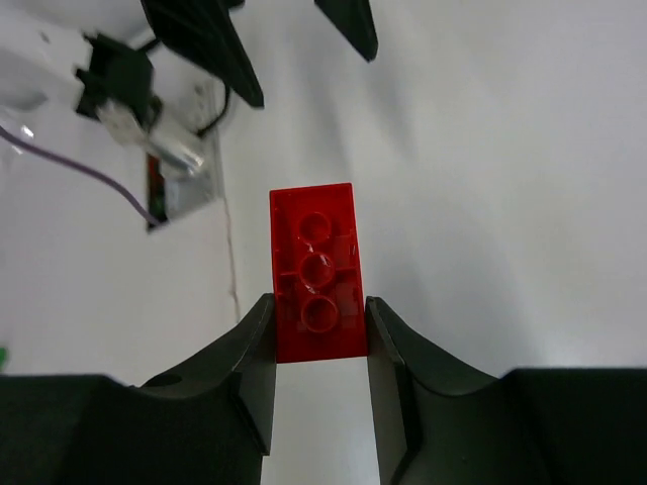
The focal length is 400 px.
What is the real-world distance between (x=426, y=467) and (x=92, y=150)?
740 millimetres

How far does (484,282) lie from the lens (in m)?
0.333

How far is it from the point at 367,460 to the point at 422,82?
370 mm

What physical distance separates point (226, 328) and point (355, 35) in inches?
12.48

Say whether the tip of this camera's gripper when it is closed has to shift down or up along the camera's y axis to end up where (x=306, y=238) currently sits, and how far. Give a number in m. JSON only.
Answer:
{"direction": "up", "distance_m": 0.025}

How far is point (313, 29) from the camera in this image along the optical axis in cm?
51.5

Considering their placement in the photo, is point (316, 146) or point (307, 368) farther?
point (316, 146)

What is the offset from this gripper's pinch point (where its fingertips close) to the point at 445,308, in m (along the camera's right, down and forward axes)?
(0.101, 0.031, 0.192)

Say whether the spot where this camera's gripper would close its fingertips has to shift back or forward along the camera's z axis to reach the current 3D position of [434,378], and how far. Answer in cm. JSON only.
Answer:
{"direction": "back", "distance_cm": 7.6}

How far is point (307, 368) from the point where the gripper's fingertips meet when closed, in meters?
0.250

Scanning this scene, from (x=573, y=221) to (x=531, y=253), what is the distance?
41mm

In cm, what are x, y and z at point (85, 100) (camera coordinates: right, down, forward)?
(-25.1, -15.1, 40.3)

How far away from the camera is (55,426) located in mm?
31

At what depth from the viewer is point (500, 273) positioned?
0.330 metres

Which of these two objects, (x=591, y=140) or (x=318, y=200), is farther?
(x=591, y=140)

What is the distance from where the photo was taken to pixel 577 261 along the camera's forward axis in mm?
308

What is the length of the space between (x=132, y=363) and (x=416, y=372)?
0.485 meters

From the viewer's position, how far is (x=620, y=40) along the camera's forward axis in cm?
34.3

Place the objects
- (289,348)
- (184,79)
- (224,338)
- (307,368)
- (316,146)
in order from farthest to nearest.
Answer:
(184,79)
(316,146)
(307,368)
(289,348)
(224,338)

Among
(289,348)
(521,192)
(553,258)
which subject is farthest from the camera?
(521,192)

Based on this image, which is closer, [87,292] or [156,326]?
[156,326]

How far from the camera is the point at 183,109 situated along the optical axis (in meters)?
0.567

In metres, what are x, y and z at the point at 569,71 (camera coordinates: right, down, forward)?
(0.215, -0.159, 0.354)

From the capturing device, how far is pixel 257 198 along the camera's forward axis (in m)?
0.470

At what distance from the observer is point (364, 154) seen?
42.3 cm

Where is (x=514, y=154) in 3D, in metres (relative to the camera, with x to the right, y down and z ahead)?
(0.164, -0.084, 0.354)

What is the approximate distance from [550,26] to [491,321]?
11.30 inches
